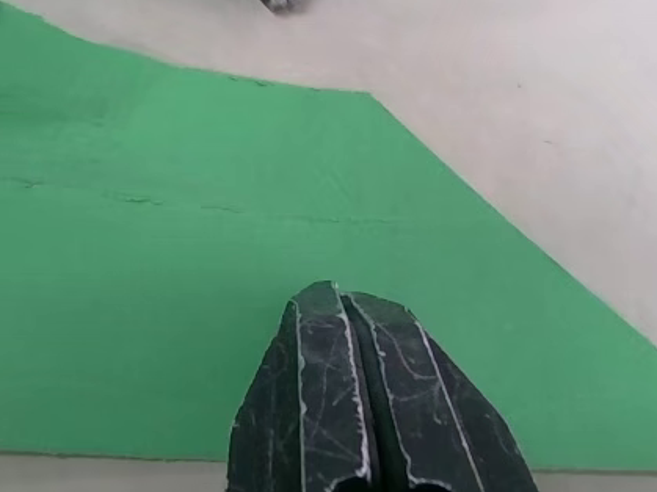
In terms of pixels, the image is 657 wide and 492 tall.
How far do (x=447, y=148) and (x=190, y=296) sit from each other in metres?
0.060

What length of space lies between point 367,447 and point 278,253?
0.170 ft

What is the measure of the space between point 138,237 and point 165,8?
52mm

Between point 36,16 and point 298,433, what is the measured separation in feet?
0.325

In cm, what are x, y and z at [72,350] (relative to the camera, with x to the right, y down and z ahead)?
(-3.8, 1.5, 9.0)

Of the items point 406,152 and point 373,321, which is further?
point 406,152

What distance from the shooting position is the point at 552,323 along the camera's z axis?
0.112 metres

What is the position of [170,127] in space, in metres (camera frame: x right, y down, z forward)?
(-0.029, -0.022, 0.112)

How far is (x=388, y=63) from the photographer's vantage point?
13.0 centimetres

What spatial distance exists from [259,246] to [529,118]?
6.7 cm

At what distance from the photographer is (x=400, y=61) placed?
131 millimetres

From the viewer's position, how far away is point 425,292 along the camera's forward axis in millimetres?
110

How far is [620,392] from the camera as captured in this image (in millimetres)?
109

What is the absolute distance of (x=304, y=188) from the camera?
0.114 meters

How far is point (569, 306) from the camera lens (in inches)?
4.52

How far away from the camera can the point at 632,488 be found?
0.101 m

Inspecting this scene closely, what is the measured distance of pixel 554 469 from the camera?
100mm

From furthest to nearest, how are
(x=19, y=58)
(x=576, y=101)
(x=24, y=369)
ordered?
(x=576, y=101) → (x=19, y=58) → (x=24, y=369)

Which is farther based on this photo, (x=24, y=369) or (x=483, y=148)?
(x=483, y=148)

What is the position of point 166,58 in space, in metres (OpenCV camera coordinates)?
(-0.032, -0.037, 0.118)

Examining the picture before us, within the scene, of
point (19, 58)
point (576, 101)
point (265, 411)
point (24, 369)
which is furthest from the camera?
point (576, 101)

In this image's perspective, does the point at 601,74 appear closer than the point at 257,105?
No
